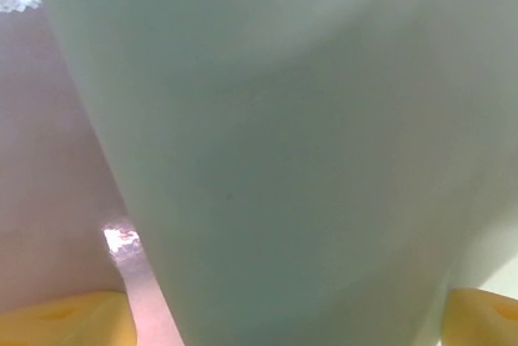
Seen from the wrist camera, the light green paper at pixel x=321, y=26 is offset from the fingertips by 0.5 cm right.
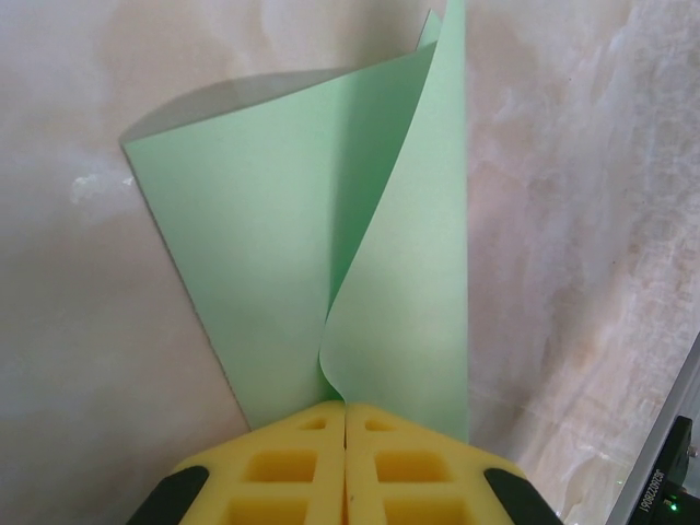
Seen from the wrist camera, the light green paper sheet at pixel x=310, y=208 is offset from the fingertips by 0.7 cm left.
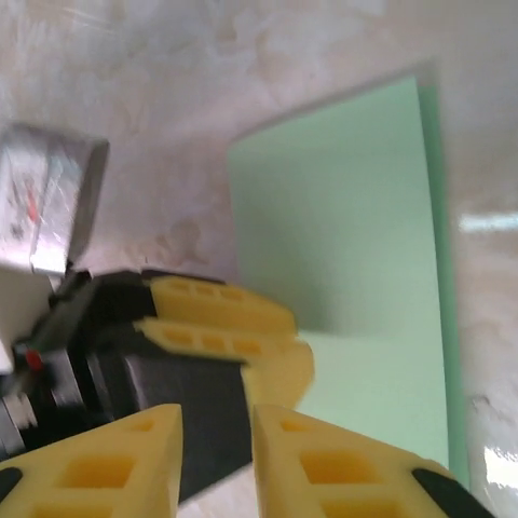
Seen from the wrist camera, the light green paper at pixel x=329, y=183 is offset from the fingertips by 4.6 cm right.
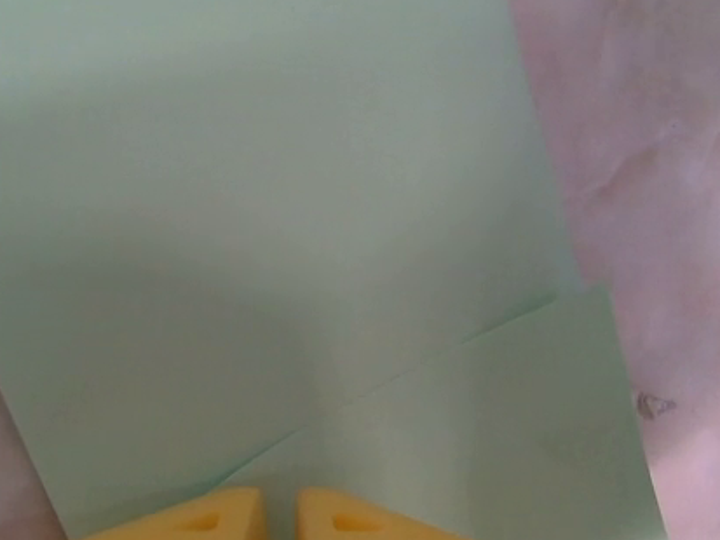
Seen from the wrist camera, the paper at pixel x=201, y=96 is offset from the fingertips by 1.0 cm left.
